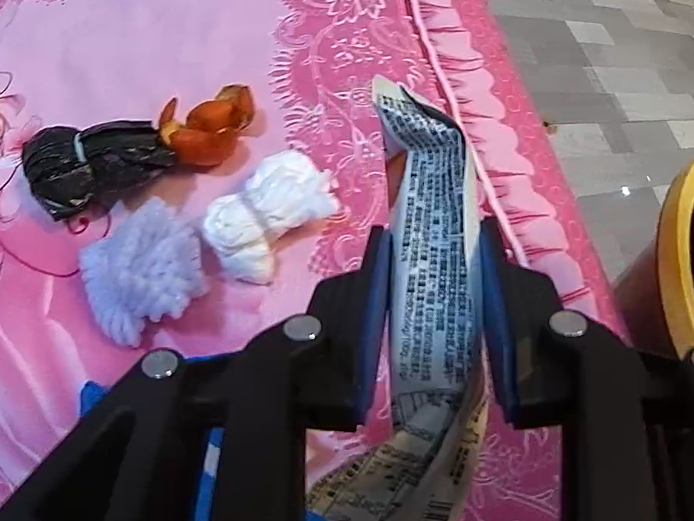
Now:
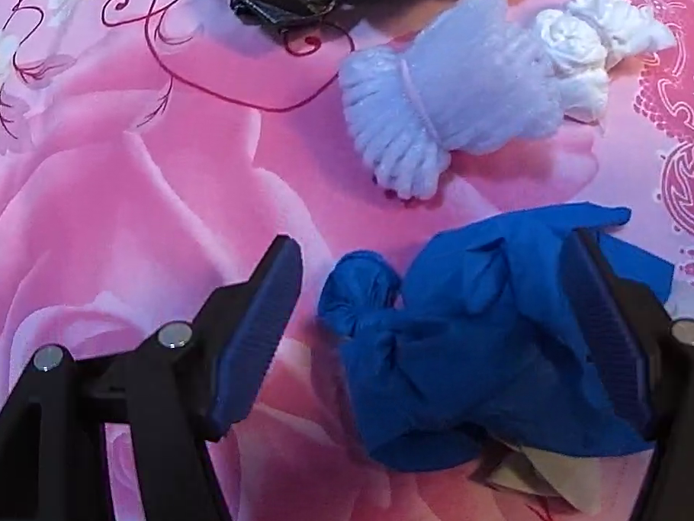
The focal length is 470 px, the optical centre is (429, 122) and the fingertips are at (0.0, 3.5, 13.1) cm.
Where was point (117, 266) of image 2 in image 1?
out of view
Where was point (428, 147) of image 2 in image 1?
[123, 316]
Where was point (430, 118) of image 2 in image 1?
[120, 298]
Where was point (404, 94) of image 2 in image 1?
[106, 280]
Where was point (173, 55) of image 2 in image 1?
[4, 231]
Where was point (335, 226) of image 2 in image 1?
[91, 360]
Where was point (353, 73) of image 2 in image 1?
[84, 262]
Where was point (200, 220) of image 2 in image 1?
[19, 355]
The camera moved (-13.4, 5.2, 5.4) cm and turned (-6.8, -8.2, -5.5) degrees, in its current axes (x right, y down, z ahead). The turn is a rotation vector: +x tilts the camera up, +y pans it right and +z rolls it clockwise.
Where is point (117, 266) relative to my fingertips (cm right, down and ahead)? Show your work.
Same point in image 1: out of view, so can't triangulate
Depth by eye: about 14.1 cm
Right of the camera: about -11.7 cm
Down from the camera: about 5.4 cm
Offset = (right, down, depth) - fingertips = (-11.7, 5.4, 14.1) - (0.0, 3.5, 13.1) = (-11.7, 1.9, 1.0) cm
Between the fingers? no
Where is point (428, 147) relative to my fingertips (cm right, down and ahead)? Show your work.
Same point in image 1: (123, 316)
Lens distortion: too large to triangulate
Depth by eye: about 16.4 cm
Right of the camera = (x - centre x) * depth / focal length = (428 - 429) * 16.4 / 470 = 0.0 cm
Down from the camera = (y - centre y) * depth / focal length = (147 - 122) * 16.4 / 470 = 0.9 cm
Offset = (right, down, depth) - fingertips = (0.0, 0.9, 16.4) - (0.0, 3.5, 13.1) = (0.0, -2.6, 3.3) cm
Between the fingers? no
